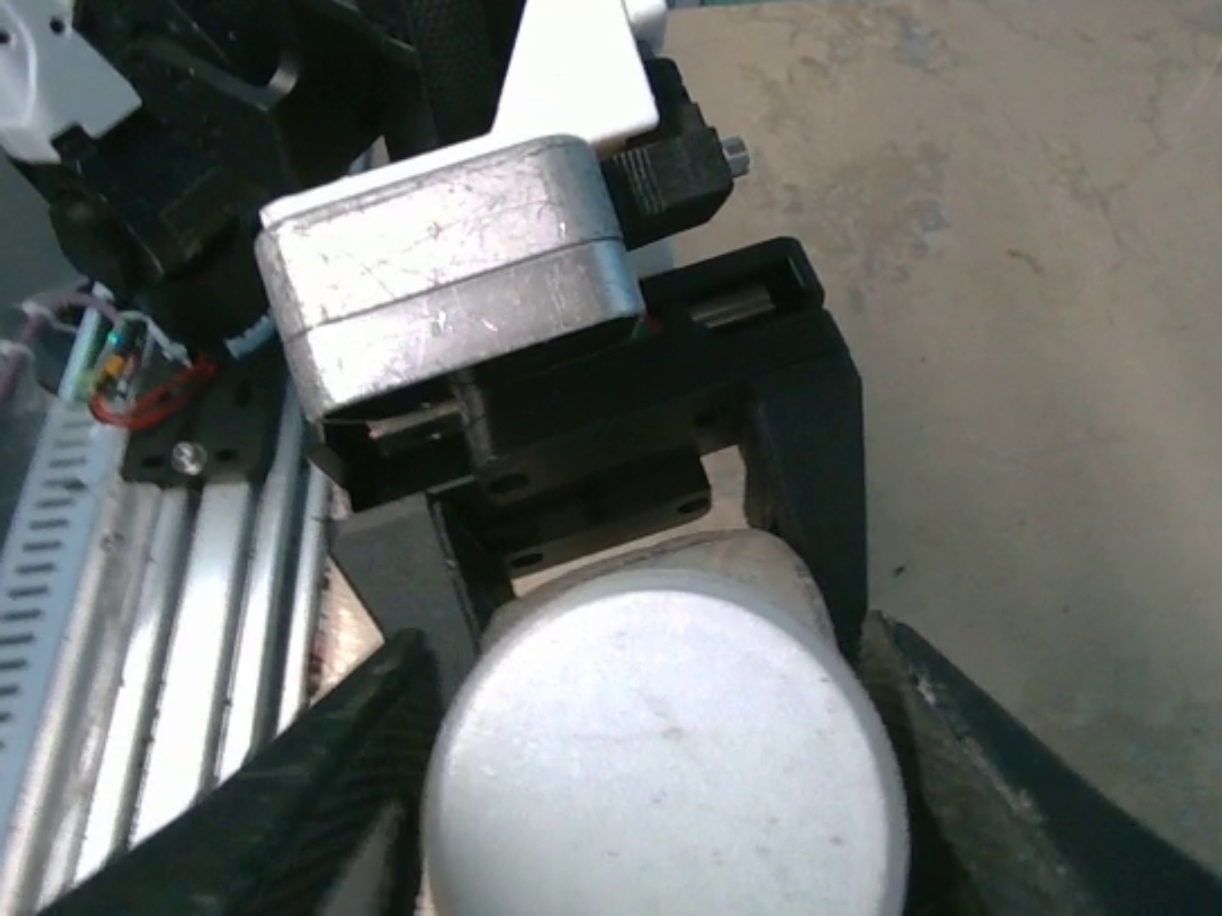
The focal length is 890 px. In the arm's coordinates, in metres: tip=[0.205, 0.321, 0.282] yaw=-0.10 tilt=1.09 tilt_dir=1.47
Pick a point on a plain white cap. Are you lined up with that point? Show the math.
Plain white cap: pixel (660, 748)
Going straight down, the gripper lands at: (650, 671)
Offset right in the picture ≈ 0.000 m
Offset up in the picture ≈ -0.012 m
Picture right, in the arm's axes = (cos(yaw), sin(yaw)) = (cos(-0.10), sin(-0.10)) = (0.995, -0.100)
Picture up, in the arm's axes = (-sin(yaw), cos(yaw)) = (0.100, 0.995)
Move = offset right × picture right + offset up × picture up = 0.000 × (0.995, -0.100) + (-0.012) × (0.100, 0.995) = (-0.001, -0.012) m
Goal = tip + move = (0.205, 0.321) + (-0.001, -0.012) = (0.204, 0.309) m
Length of the move = √((-0.001)² + (-0.012)²) = 0.012 m
Lined up (within 0.02 m)? 0.012 < 0.02, so yes
